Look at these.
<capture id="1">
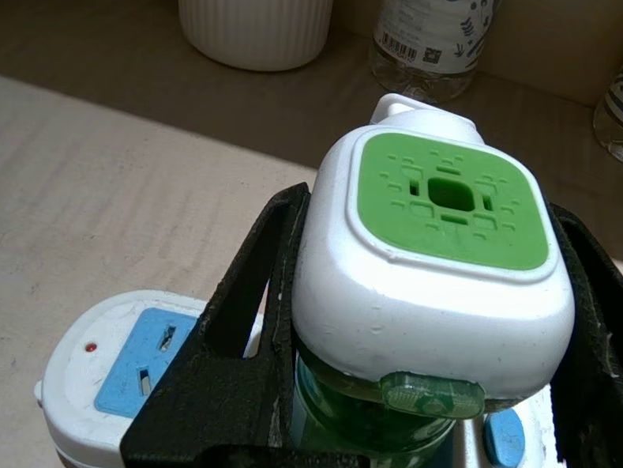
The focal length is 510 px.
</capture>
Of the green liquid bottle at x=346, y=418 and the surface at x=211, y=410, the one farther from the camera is the green liquid bottle at x=346, y=418.
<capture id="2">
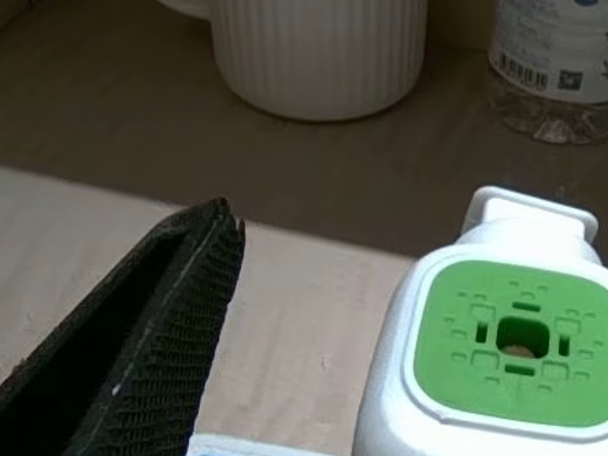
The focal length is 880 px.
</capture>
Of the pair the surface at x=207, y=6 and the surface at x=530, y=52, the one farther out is the surface at x=207, y=6.
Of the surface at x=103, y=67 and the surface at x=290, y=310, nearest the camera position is the surface at x=290, y=310.
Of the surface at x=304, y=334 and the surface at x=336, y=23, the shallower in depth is the surface at x=304, y=334.
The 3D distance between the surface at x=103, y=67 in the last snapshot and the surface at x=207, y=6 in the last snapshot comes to 0.06 meters.
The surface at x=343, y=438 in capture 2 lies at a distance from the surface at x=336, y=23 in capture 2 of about 0.16 meters.
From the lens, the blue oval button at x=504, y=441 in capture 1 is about 0.16 meters away.
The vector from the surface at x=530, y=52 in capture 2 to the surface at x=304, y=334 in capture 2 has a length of 0.15 meters.
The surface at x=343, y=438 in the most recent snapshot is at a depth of 0.26 meters.
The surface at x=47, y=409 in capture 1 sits 0.15 meters from the camera.
